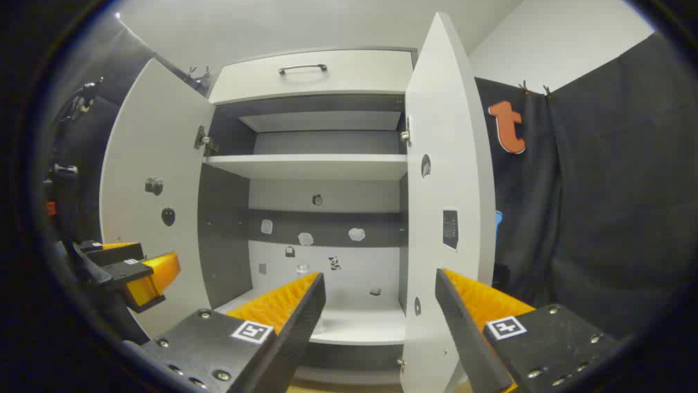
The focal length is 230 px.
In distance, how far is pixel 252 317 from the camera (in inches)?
3.59

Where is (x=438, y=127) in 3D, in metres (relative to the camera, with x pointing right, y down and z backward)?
(0.101, -0.089, -0.229)

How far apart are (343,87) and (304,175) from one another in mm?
298

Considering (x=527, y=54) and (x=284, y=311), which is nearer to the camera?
(x=284, y=311)

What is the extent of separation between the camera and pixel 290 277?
67.5 cm

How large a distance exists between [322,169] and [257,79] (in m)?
0.314

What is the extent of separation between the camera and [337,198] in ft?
2.291

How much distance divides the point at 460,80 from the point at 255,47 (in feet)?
7.279

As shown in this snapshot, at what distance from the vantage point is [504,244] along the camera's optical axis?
70.4cm

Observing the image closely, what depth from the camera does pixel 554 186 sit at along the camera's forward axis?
66.5 centimetres

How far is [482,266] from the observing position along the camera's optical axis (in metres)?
0.142

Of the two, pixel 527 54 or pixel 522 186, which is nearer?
pixel 522 186

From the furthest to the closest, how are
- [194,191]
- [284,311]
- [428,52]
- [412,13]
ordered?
[412,13] > [194,191] > [428,52] > [284,311]

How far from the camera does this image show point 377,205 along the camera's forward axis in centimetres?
69.6

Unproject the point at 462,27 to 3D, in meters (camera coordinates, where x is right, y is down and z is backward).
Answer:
(0.988, -1.759, -1.282)

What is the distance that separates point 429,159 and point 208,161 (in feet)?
1.618

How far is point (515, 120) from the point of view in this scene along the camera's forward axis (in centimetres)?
74.5

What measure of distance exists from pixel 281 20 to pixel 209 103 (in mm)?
1721

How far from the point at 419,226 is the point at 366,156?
18.2 cm

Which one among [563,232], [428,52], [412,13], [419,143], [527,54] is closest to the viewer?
[428,52]

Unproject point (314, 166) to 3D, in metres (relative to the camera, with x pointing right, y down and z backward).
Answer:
(-0.078, -0.076, -0.491)

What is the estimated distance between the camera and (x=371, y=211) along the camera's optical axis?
0.695 m

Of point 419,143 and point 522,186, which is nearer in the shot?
point 419,143
